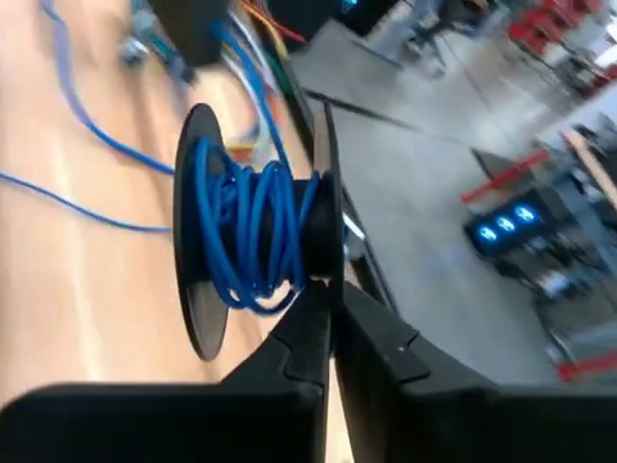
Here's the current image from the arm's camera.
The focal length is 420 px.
Identify whichever of pixel (496, 268) and the black spool located at (219, 230) lies farther from the camera.
(A) the black spool located at (219, 230) (B) pixel (496, 268)
(B) pixel (496, 268)
Identify whichever of pixel (80, 86) and pixel (167, 311) lies farther from the camera.
(A) pixel (167, 311) (B) pixel (80, 86)
(B) pixel (80, 86)
Identify whichever of pixel (603, 292) and pixel (72, 364) lies farther from the camera.
(A) pixel (603, 292) (B) pixel (72, 364)
(A) pixel (603, 292)
Identify whichever of pixel (561, 22) and pixel (207, 183) lies farther from the camera.
(A) pixel (207, 183) (B) pixel (561, 22)
(B) pixel (561, 22)
Can you measure the black spool located at (219, 230) to pixel (72, 364)?
(A) 7.2 inches (B) 3.6 inches
(A) 7.2 inches
What is the distance between pixel (167, 311) and pixel (603, 292), measured point to point?
(A) 249.8 inches (B) 155.4 inches
(B) 155.4 inches
Measure how far pixel (80, 86) and pixel (561, 22) are from each other.
(A) 55.8 inches (B) 118.3 inches (C) 251.0 inches (D) 26.3 inches
(C) 251.0 inches
